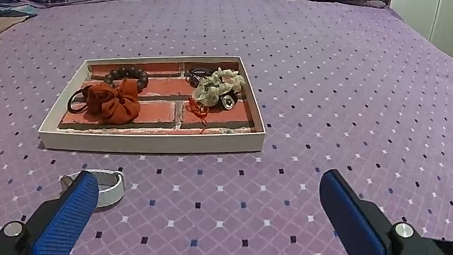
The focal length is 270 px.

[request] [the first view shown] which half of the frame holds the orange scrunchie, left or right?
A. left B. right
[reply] A
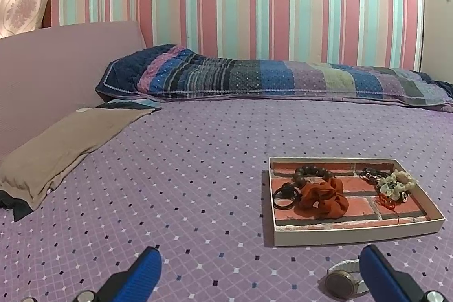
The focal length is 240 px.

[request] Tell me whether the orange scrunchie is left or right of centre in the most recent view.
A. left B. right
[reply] B
